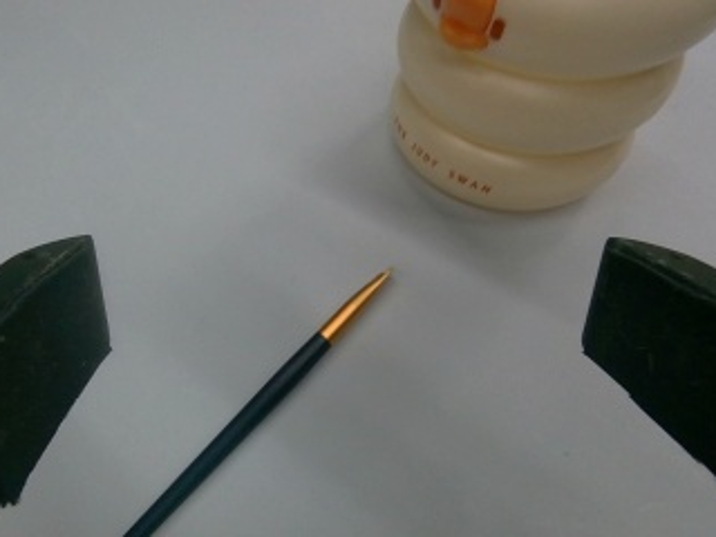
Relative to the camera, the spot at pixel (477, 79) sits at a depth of 6.5in.
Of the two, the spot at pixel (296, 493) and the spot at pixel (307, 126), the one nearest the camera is the spot at pixel (296, 493).
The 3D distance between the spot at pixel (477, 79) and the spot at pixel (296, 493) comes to 5.8in.
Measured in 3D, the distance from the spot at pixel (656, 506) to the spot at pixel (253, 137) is 8.3in.
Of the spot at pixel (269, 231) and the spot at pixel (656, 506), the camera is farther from the spot at pixel (269, 231).
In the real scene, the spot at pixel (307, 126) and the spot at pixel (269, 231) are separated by 2.5in, point to point.
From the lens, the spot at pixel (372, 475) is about 6.2in away.
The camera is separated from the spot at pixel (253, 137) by 9.2in.
